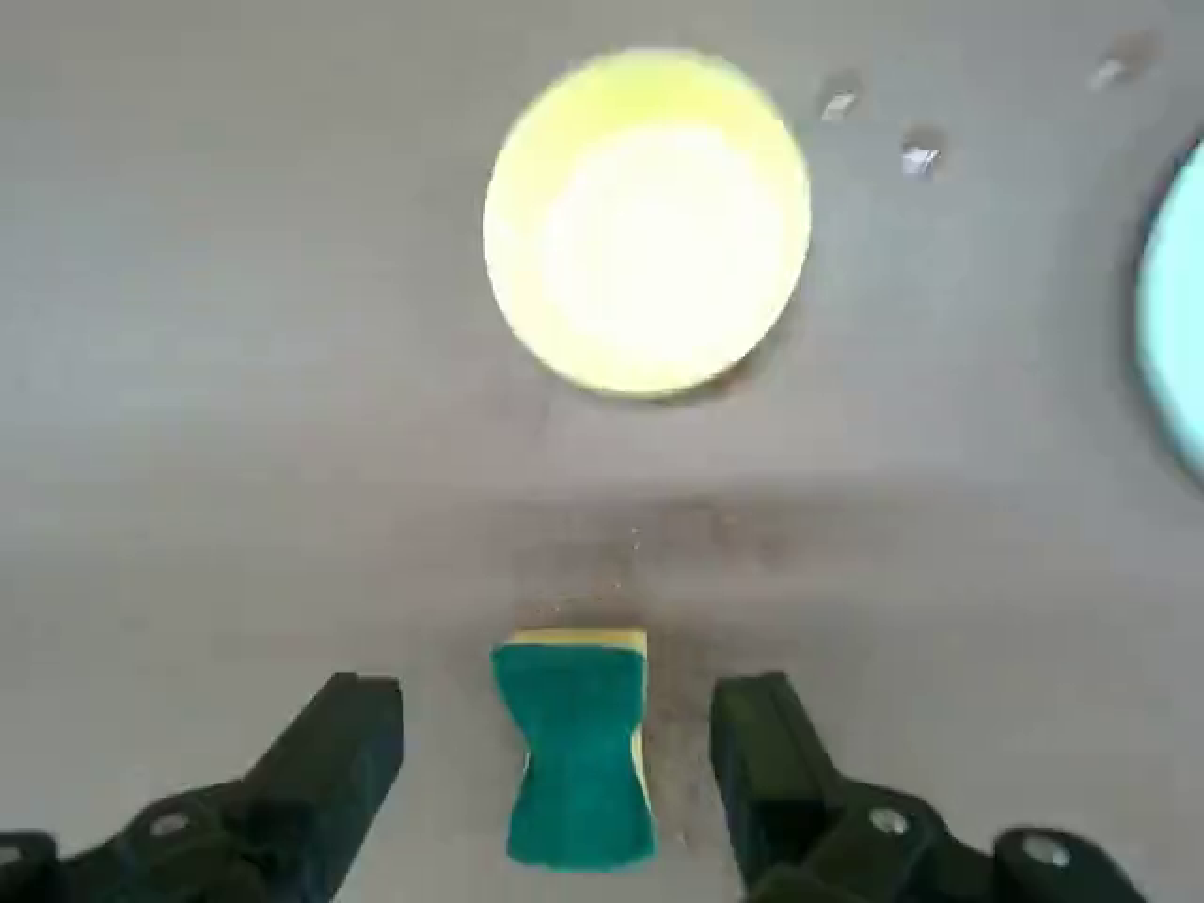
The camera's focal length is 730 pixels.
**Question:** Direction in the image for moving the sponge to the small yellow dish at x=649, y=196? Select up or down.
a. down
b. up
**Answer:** b

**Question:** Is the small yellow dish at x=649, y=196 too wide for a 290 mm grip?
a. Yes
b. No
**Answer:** b

